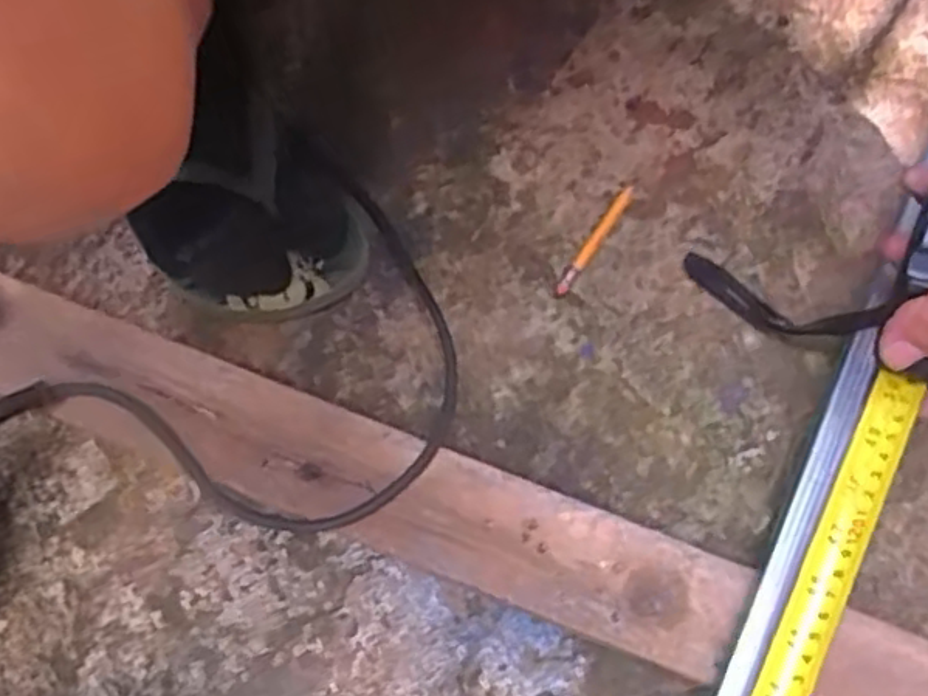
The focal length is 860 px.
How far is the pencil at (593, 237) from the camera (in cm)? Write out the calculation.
Edge pixels: (632, 186), (556, 296)
Physical span across the view ≈ 8.0 cm
Apparent span = √((632 − 556)² + (296 − 186)²) = 134 px
Depth = focal length × physical span / apparent span = 860 × 8.0 / 134 = 51.3 cm
